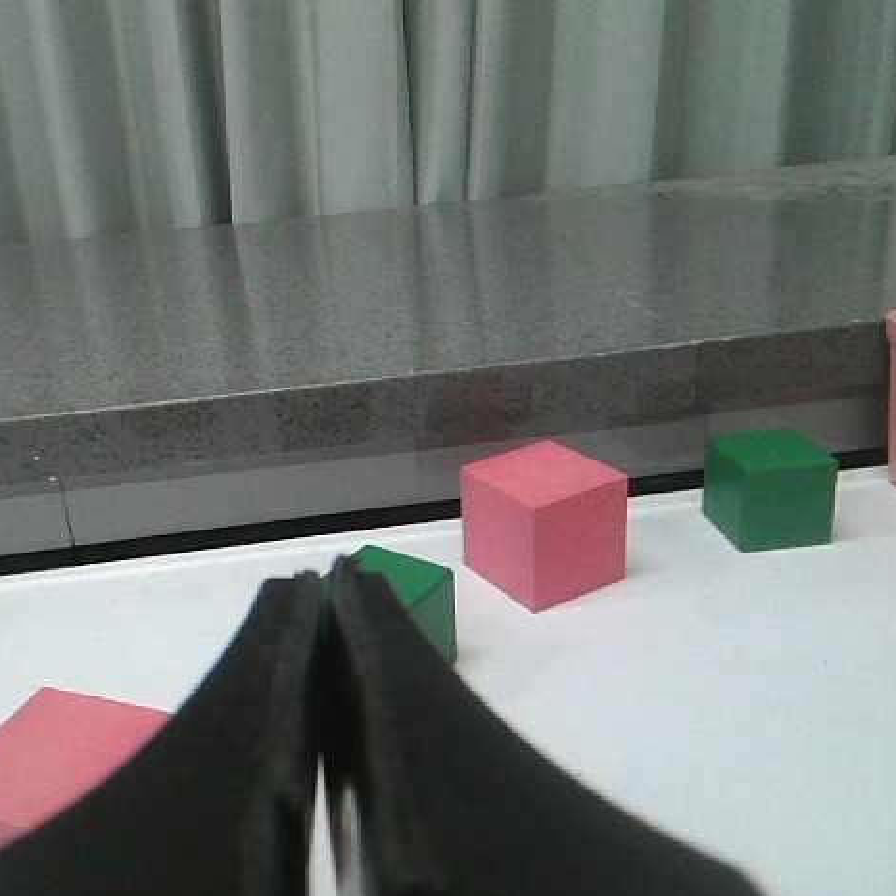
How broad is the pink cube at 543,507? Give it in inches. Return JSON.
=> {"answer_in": 3.2}
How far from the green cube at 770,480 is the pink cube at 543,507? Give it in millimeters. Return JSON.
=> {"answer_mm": 131}
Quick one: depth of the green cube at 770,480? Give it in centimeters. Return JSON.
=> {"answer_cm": 49.0}
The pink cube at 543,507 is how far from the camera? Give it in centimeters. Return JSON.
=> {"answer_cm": 45.3}
